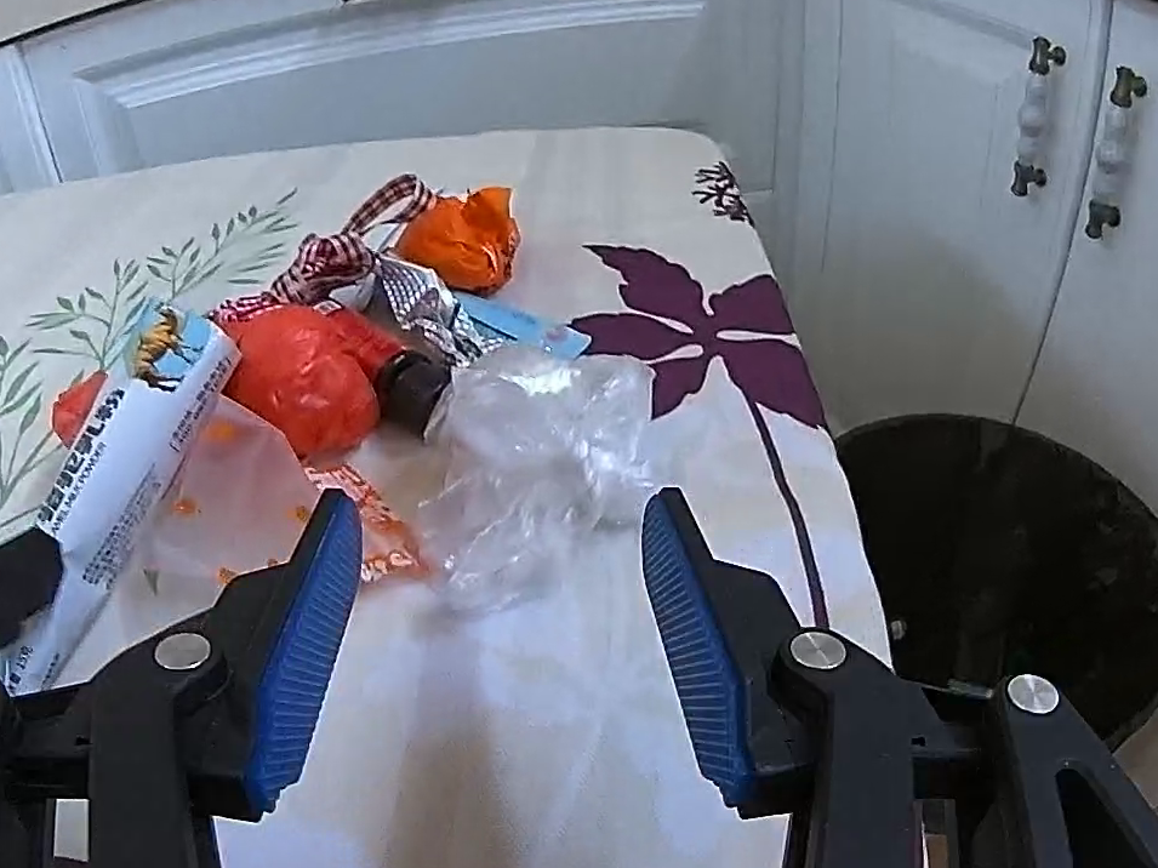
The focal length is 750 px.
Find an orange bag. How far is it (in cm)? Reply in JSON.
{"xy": [463, 238], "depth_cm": 27.2}
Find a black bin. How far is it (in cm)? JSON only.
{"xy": [1009, 549], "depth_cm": 43.0}
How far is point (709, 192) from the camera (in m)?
0.360
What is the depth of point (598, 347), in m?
0.257
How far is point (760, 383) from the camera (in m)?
0.230
